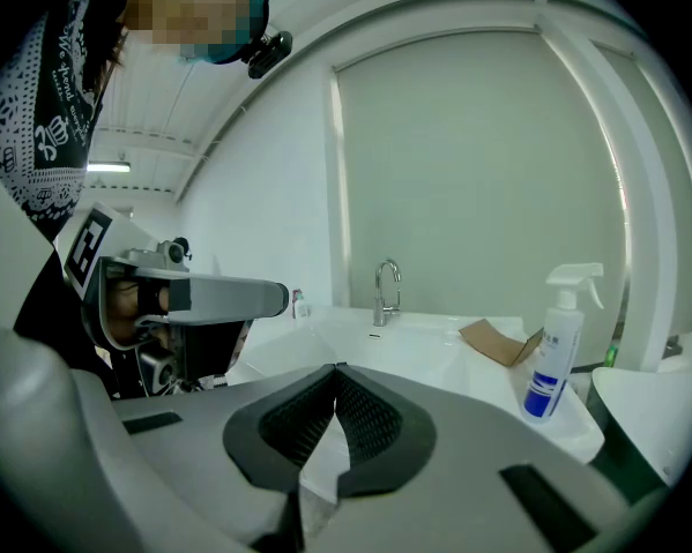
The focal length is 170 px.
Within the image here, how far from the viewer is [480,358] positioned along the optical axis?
37.6cm

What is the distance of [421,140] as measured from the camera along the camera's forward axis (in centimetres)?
70.4

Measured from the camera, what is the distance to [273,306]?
11.3 centimetres

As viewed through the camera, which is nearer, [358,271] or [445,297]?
[445,297]

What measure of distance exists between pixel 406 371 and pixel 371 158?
3.285 ft

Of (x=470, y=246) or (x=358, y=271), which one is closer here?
(x=470, y=246)

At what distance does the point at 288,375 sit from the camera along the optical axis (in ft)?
0.293

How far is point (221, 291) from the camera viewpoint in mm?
91

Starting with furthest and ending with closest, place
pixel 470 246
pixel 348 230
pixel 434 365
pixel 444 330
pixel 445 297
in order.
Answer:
pixel 348 230 > pixel 445 297 > pixel 470 246 > pixel 444 330 > pixel 434 365

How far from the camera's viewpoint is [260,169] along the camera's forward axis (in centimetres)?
107.8

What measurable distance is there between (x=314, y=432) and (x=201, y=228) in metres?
2.623

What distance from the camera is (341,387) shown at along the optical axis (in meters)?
0.095

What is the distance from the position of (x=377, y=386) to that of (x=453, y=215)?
836mm

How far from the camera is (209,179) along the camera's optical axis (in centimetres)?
164.3

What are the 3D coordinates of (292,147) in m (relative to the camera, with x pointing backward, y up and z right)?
(-0.908, 0.815, -0.326)

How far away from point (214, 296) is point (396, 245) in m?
0.832

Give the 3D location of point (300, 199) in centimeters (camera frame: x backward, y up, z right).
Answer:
(-89.9, 43.5, -25.0)

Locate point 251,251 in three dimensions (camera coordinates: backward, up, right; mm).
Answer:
(-1176, 191, -705)

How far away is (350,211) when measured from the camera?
0.941 m

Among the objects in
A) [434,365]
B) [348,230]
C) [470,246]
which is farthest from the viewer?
[348,230]

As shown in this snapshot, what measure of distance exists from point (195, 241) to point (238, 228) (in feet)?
4.619

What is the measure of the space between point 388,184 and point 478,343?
797 millimetres

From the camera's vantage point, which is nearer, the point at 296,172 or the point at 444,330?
the point at 444,330
